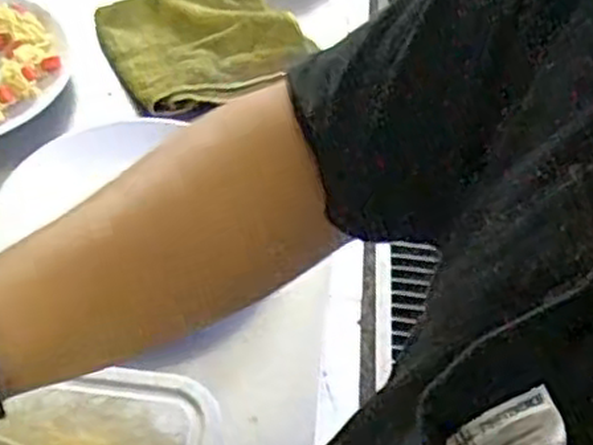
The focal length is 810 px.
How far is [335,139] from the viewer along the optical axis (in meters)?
0.376

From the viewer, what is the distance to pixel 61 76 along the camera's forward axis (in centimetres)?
80.9

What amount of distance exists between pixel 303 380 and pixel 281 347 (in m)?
0.031

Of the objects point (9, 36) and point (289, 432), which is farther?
point (9, 36)

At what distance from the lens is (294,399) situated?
63.3 centimetres

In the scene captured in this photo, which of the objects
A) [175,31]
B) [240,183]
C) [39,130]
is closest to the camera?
[240,183]

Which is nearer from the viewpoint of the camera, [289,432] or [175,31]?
[289,432]

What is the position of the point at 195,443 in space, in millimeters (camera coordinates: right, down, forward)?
(-68, 145, 551)

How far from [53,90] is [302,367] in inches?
15.06

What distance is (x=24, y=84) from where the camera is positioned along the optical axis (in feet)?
2.590

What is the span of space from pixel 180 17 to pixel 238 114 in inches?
20.29

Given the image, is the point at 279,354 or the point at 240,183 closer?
the point at 240,183

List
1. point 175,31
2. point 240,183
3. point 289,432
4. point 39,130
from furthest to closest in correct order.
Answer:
point 175,31 > point 39,130 > point 289,432 > point 240,183

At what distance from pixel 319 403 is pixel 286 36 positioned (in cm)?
41.4

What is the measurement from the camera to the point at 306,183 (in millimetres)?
408

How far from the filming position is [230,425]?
0.614m

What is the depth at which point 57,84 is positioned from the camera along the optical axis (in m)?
0.804

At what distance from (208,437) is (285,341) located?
0.109 m

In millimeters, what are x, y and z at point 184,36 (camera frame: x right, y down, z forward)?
(-122, -201, 859)

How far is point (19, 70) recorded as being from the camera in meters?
0.792

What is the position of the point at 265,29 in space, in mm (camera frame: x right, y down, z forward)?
(-35, -210, 871)

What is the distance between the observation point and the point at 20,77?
79.0cm

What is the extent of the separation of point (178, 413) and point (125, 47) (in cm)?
44.4
